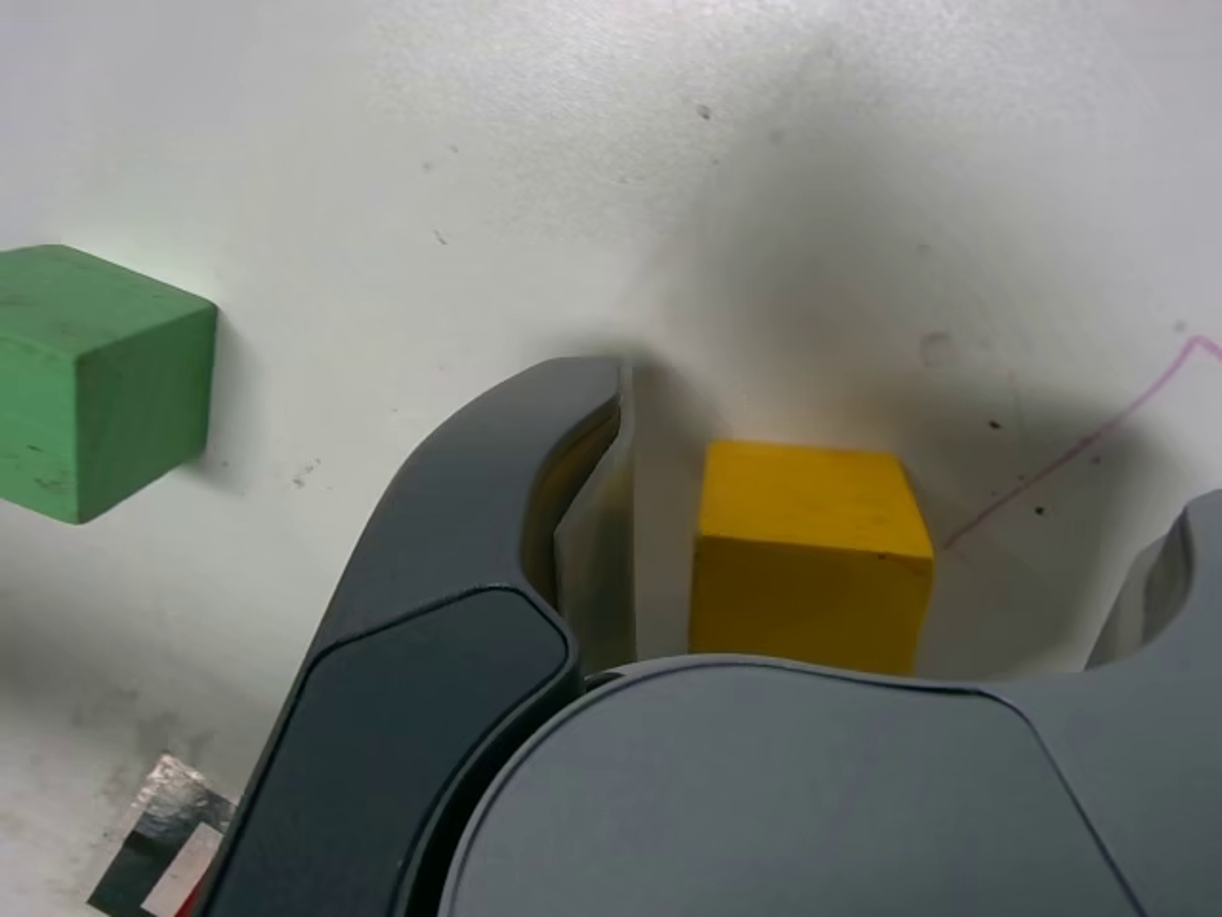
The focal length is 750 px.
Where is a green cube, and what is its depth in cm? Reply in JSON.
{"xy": [104, 344], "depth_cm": 14.5}
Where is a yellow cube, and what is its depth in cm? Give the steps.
Pixel: (812, 549)
Edge pixels: (697, 542), (932, 568)
Apparent size = √((932 - 697)² + (568 - 542)²) = 236 px
Physical size ≈ 3.8 cm
Distance from the camera = focal length · physical size / apparent size = 750 · 3.8 / 236 = 12.1 cm
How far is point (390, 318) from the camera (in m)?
0.164
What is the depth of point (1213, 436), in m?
0.142
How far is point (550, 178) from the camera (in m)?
0.144
